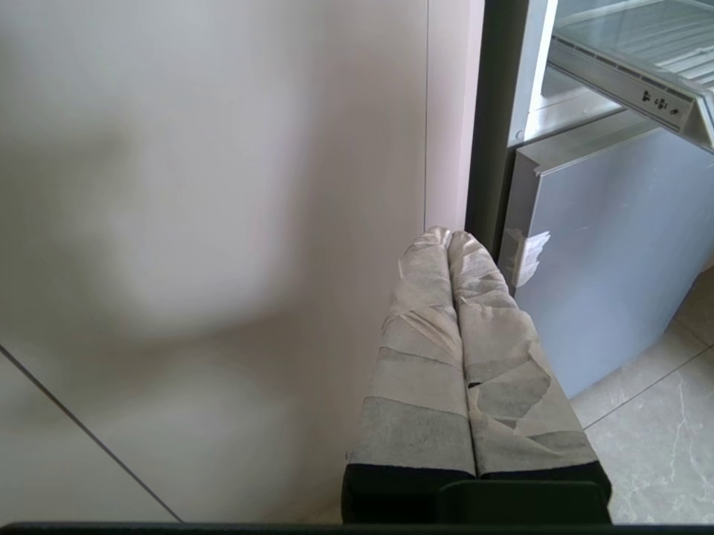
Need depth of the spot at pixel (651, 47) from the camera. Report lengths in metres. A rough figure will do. Estimated at 0.62 metres.
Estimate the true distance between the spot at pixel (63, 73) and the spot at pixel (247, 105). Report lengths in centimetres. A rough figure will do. Looks like 13 centimetres.
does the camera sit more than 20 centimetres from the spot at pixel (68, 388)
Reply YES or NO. YES.
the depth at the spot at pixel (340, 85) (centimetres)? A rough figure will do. 46 centimetres.
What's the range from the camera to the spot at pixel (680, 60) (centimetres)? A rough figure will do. 64 centimetres or so.
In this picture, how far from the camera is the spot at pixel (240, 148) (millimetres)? Depth: 460 millimetres.
